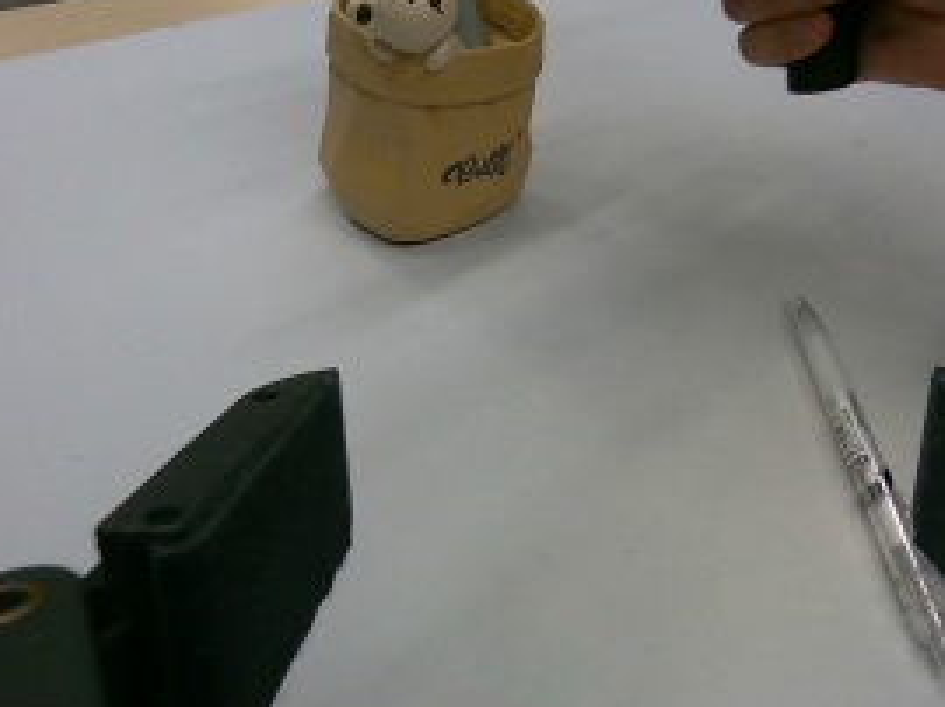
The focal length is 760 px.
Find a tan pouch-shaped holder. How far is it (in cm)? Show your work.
Position in the image: (428, 138)
Edge pixels: (330, 101), (529, 117)
Apparent size = √((529 - 330)² + (117 - 101)²) = 200 px
Real size ≈ 7.3 cm
Depth = focal length × real size / apparent size = 760 × 7.3 / 200 = 27.7 cm
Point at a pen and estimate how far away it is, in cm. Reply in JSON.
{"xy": [925, 614], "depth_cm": 21.7}
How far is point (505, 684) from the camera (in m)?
0.191
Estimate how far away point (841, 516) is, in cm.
24.3
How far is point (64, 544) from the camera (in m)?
0.197
